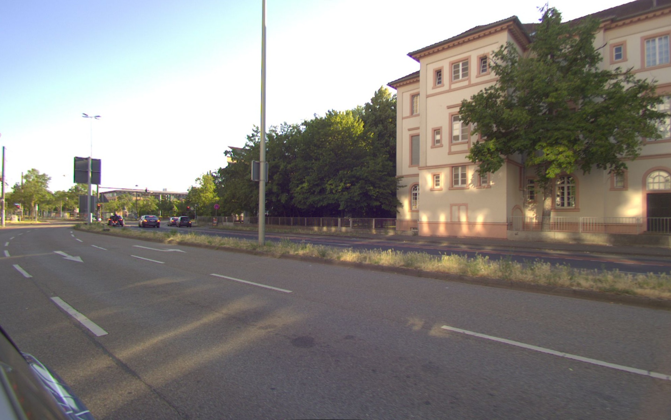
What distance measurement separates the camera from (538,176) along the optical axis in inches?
908

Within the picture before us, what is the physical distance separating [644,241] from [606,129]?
224 inches

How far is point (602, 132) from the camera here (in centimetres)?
1575

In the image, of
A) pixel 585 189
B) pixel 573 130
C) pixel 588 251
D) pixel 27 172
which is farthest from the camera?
pixel 27 172

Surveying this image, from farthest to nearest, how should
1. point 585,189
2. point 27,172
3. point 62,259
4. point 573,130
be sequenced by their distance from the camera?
point 27,172
point 585,189
point 573,130
point 62,259

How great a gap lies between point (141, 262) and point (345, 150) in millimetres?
23321

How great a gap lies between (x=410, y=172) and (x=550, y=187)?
11289 mm

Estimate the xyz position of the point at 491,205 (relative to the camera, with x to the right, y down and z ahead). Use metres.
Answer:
(9.96, -0.19, 21.47)

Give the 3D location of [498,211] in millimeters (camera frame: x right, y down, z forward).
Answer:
(10251, 163, 21184)

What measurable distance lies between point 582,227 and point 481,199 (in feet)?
20.3

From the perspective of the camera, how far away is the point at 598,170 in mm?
20918

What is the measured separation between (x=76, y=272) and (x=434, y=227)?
20.3 meters

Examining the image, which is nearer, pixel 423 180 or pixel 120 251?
pixel 120 251

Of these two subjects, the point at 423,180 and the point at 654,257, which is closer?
the point at 654,257

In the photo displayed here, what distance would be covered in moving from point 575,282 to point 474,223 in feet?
54.3

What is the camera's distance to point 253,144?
42.0 metres

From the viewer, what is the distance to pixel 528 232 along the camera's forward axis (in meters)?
20.1

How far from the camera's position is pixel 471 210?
22312 mm

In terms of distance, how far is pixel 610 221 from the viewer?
2085 centimetres

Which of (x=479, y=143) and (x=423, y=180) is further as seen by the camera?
(x=423, y=180)

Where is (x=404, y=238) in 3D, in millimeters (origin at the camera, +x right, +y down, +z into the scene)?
(5082, 2004, 23890)

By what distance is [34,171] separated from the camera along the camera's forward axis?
240ft

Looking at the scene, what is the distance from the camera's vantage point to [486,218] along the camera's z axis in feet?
71.1
